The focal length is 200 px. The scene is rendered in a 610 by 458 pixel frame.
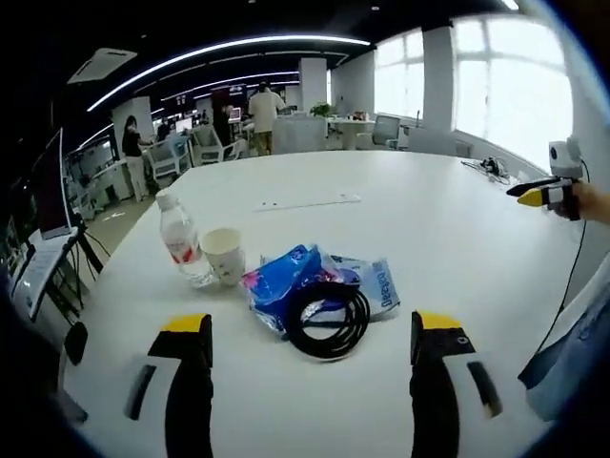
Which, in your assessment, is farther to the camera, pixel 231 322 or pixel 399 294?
pixel 399 294

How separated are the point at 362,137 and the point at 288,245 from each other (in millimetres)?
2887

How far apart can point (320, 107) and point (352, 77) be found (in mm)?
2352

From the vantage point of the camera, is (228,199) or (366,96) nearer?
(228,199)

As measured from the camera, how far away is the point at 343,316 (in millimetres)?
253

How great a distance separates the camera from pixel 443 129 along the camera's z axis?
209.4 cm

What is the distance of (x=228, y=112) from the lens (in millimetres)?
2502

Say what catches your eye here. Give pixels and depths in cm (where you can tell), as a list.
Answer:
- black cable coil (327, 320)
- paper cup (223, 256): 26.8 cm
- blue packets (286, 281): 27.5 cm
- white counter (448, 229): 43.0 cm
- clear water bottle (177, 229)

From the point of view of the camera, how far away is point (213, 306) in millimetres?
276

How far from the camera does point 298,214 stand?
0.503 metres

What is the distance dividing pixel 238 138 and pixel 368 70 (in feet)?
11.313

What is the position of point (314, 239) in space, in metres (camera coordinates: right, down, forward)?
(0.005, 0.026, 0.416)

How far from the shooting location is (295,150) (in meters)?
1.590

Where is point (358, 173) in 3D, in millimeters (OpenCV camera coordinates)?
(184, -212, 752)

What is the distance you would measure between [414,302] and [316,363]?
0.575 feet

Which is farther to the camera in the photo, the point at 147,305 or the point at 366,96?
the point at 366,96

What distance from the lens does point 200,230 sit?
17.94 inches

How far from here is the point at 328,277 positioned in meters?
0.289
